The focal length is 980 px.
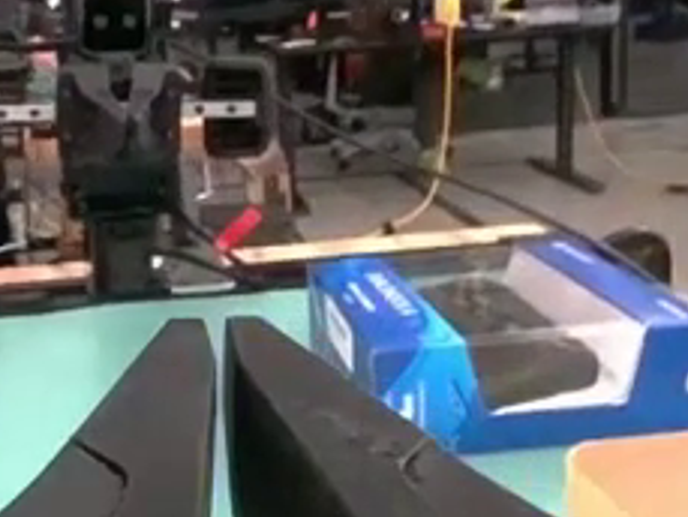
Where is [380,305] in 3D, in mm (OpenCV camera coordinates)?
(18, 26, 590)

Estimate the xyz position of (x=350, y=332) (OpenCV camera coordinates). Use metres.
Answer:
(0.000, 0.041, 0.573)

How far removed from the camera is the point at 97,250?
0.749 metres

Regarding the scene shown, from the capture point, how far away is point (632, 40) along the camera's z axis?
494.4 centimetres

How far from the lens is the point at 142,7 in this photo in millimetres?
575

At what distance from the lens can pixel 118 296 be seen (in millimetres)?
764

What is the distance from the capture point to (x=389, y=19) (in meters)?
3.774

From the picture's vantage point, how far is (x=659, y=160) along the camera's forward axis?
14.759 ft

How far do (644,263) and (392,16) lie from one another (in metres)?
3.144

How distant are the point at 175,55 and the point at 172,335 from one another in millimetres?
526

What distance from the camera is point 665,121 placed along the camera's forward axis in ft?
16.994

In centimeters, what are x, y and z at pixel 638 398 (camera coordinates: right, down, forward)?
(15.1, 7.3, 56.4)

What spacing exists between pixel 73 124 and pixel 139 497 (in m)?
0.536

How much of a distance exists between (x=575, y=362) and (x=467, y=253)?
16.7 centimetres

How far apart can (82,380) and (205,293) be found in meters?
0.169

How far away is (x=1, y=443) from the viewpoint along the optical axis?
21.54 inches

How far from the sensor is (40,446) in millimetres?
544
